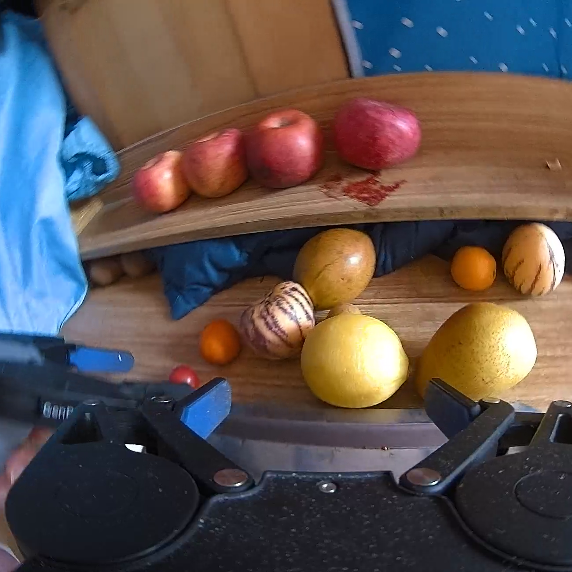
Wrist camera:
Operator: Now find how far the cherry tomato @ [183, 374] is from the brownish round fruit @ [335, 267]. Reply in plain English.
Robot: The distance separating the brownish round fruit @ [335, 267] and the cherry tomato @ [183, 374] is roughly 13.6 cm.
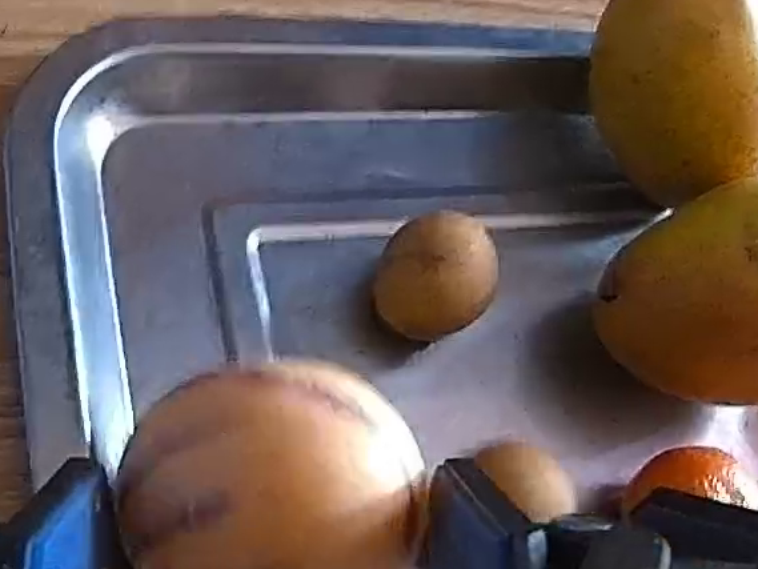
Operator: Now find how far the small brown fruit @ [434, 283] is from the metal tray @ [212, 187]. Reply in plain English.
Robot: The distance separating the metal tray @ [212, 187] and the small brown fruit @ [434, 283] is roughly 5.6 cm.
